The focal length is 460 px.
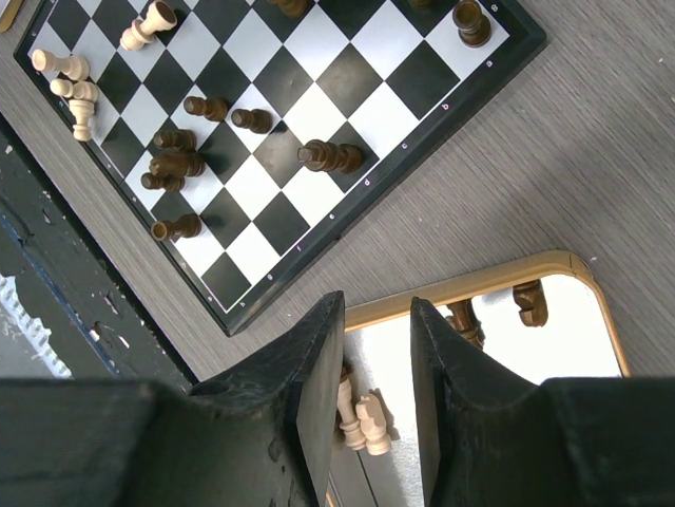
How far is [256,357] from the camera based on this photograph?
0.095 m

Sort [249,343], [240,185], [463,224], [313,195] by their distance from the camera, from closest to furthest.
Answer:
[463,224]
[313,195]
[240,185]
[249,343]

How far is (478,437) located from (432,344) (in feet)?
0.164

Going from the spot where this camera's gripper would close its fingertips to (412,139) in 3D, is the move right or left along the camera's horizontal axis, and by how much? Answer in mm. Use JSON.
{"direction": "right", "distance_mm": 32}

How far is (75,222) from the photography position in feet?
1.360

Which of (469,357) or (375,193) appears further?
(375,193)

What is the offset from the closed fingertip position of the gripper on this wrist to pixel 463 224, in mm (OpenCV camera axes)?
(65, -35, 125)

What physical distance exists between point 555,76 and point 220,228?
0.233 m

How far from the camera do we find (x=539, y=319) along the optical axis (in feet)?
0.806

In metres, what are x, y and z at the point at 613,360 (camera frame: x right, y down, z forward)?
(0.160, 0.062, 0.248)

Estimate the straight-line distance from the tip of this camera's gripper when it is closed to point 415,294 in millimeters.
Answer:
128

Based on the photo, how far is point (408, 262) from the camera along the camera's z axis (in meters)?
0.292

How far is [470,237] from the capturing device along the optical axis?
0.273m

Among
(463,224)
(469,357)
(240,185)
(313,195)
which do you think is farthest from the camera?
(240,185)

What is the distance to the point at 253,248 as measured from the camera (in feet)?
1.049

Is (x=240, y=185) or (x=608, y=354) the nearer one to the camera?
(x=608, y=354)

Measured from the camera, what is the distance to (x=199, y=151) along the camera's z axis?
1.064ft

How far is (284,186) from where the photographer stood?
0.302 metres

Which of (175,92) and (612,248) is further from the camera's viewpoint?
(175,92)

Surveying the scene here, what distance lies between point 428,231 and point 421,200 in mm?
20

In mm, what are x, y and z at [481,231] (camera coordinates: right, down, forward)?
(88, -13, 270)

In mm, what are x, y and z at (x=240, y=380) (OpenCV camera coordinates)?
(-17, 22, 81)

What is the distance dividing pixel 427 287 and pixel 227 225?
145 millimetres

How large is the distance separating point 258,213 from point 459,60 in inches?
6.23

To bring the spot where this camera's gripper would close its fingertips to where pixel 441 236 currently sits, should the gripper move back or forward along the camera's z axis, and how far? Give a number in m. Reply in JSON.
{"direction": "forward", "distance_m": 0.132}

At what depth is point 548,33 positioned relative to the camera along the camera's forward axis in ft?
0.780

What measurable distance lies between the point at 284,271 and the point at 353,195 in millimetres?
73
